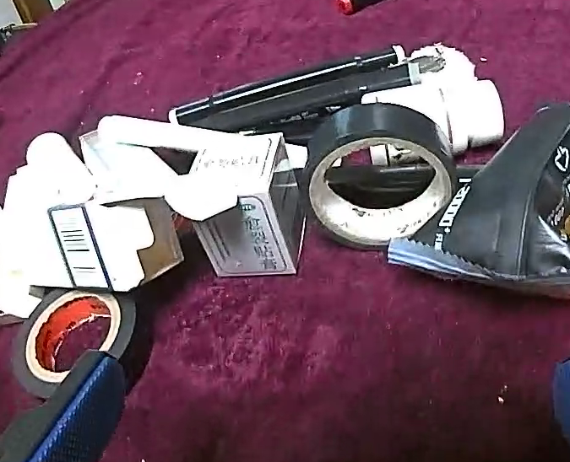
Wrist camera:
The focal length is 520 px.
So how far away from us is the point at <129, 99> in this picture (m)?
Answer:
Maybe 0.368m.
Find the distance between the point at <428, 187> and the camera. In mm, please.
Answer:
Looks like 206mm.
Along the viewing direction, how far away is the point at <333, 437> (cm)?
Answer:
I'd say 15.6cm.
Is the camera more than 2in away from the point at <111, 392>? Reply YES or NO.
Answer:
YES
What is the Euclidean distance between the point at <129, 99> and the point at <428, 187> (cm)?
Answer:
I'd say 25.2cm.
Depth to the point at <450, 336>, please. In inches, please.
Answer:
The point at <450, 336> sits about 6.7in away.
